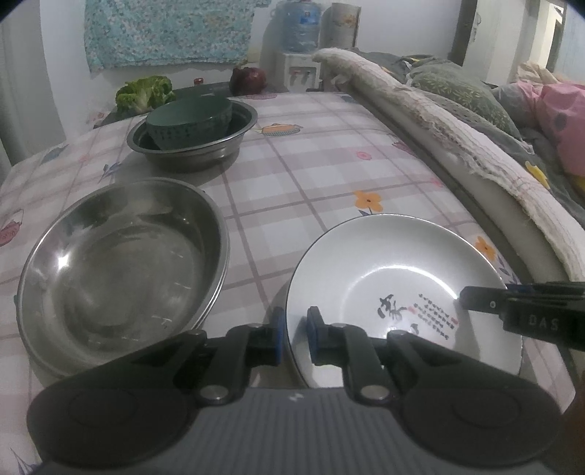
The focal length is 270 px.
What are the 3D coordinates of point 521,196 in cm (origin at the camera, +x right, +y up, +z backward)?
(28.7, 6.7, -25.2)

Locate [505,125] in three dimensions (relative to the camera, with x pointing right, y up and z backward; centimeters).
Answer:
(46.2, 27.1, -41.6)

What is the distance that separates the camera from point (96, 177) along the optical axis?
29.6 cm

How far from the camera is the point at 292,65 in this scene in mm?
1588

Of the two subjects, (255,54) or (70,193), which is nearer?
(70,193)

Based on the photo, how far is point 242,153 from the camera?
33.6 centimetres

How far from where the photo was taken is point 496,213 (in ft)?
0.946

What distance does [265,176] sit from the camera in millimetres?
303

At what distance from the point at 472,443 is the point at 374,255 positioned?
0.586 ft

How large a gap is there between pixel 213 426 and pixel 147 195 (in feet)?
0.780

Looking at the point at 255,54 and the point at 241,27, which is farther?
the point at 255,54

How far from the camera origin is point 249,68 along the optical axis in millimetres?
578

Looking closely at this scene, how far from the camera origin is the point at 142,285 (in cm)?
19.8

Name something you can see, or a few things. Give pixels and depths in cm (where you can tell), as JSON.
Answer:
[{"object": "frayed blanket", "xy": [457, 128], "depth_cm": 35.4}, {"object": "dark red vegetable", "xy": [249, 79], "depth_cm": 57.2}, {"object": "dark green bowl", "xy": [190, 117]}, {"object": "smaller steel bowl", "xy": [190, 154], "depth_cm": 26.3}, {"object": "white plate", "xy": [395, 263], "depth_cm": 21.0}, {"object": "large steel basin", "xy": [117, 263], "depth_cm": 20.7}]

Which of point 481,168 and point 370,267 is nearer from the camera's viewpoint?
point 370,267

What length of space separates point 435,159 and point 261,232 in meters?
0.330

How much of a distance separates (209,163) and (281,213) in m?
0.113

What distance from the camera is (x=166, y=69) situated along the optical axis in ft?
4.977
